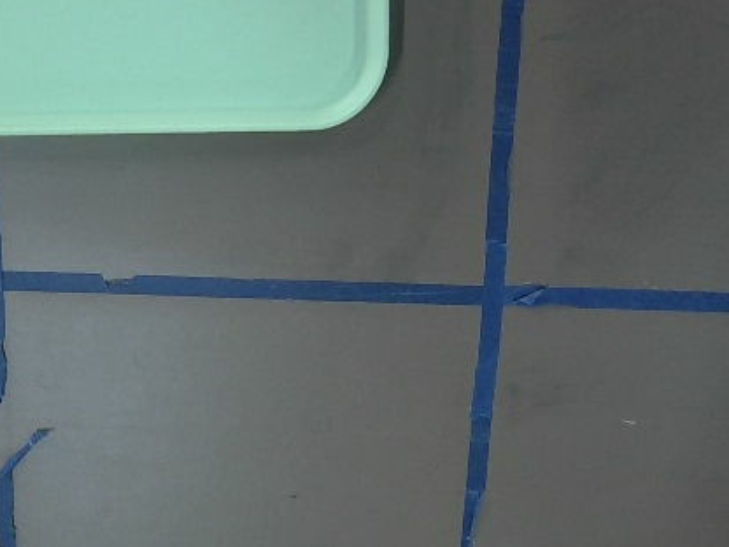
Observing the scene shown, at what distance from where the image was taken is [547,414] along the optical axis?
40.6 cm

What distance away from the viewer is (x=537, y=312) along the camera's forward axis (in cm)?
39.6

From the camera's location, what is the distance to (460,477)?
1.349ft

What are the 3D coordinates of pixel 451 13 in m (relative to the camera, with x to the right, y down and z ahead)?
(0.038, -0.115, 0.369)

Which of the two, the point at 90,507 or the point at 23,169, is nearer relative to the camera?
the point at 23,169

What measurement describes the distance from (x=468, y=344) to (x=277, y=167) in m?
0.125

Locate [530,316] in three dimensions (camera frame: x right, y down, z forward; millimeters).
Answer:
(79, 21, 397)

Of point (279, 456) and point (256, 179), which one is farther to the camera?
point (279, 456)

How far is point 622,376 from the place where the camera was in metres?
0.404

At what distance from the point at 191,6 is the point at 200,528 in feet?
0.840

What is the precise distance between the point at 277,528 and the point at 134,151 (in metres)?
0.202

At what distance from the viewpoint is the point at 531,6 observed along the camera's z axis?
370 millimetres

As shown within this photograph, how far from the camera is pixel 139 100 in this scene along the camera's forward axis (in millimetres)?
367

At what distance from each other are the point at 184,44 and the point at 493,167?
0.151 m

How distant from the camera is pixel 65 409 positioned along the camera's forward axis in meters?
0.397

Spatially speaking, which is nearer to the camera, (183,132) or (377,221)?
(183,132)

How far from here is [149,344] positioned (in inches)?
15.45

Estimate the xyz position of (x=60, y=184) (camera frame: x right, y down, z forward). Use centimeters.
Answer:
(-14.4, -4.2, 37.6)

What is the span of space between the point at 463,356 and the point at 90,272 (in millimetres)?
186

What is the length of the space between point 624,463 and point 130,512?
0.826 feet

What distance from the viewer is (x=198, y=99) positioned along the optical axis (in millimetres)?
368
